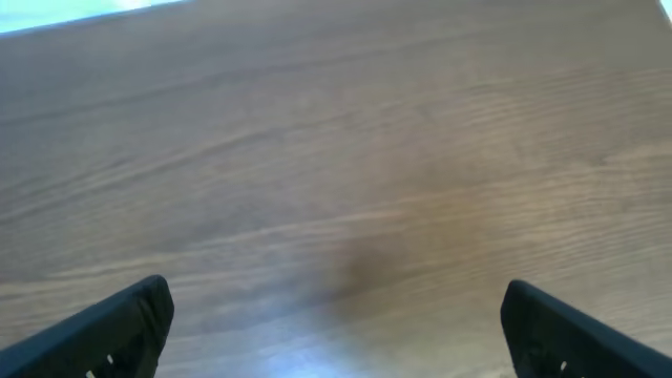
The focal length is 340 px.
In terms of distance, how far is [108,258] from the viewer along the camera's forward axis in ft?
1.159

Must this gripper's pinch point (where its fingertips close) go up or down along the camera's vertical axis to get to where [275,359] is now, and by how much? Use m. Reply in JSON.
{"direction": "down", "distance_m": 0.117}

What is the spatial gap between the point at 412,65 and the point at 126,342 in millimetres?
431

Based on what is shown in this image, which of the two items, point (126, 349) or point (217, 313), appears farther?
point (217, 313)

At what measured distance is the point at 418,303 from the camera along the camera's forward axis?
0.316 m

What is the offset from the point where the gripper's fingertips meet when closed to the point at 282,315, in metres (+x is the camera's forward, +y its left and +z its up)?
(0.219, 0.048, -0.084)

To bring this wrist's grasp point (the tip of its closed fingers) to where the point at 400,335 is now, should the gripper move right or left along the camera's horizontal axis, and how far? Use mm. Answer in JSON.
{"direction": "right", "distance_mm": 59}

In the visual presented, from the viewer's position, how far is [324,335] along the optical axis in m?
0.309

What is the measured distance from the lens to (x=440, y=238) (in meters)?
0.340

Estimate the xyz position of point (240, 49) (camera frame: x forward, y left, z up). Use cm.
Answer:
(46.6, 12.7, 19.4)

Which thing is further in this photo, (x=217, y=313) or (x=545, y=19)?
(x=545, y=19)

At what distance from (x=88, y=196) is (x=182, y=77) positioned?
187 millimetres

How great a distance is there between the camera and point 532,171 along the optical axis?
14.33 inches

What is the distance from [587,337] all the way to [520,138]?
363 millimetres

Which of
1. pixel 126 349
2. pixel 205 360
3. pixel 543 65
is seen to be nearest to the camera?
pixel 126 349

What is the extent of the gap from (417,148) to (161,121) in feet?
1.025

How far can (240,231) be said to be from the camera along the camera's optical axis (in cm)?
35.6

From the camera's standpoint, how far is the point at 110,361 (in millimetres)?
79

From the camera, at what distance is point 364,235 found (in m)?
0.346

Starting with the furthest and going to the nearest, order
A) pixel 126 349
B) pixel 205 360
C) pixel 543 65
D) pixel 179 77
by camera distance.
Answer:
pixel 179 77 > pixel 543 65 > pixel 205 360 > pixel 126 349

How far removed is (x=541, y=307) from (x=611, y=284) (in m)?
0.314

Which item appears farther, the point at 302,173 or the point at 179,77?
the point at 179,77

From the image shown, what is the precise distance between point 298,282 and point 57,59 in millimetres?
474

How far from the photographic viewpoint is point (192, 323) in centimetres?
32.0

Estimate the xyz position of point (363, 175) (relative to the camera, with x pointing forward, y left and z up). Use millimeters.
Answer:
(374, -32, 18)

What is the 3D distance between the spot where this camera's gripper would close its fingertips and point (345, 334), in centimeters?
23.1

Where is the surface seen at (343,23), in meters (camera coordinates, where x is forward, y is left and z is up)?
(0.474, -0.013, 0.234)
